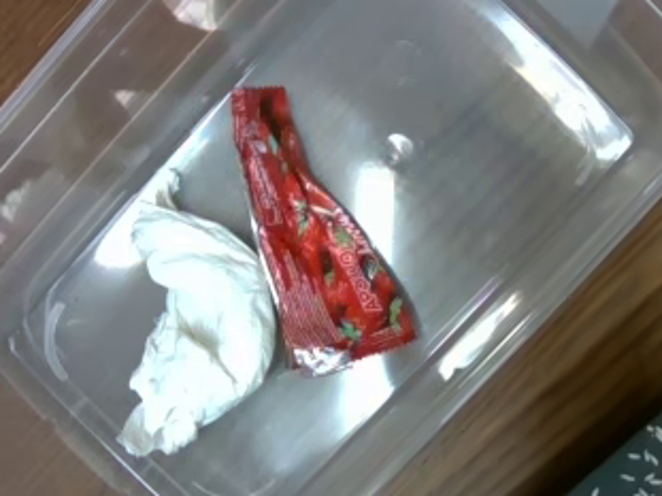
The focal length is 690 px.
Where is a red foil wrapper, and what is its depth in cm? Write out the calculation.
Position in the image: (348, 318)
Edge pixels: (268, 88), (358, 359)
Apparent size = √((358 − 268)² + (359 − 88)²) = 286 px
Real size ≈ 13.0 cm
Depth = focal length × real size / apparent size = 690 × 13.0 / 286 = 31.4 cm
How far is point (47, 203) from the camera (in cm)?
33.3
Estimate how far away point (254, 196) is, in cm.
30.9
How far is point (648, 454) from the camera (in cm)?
34.2
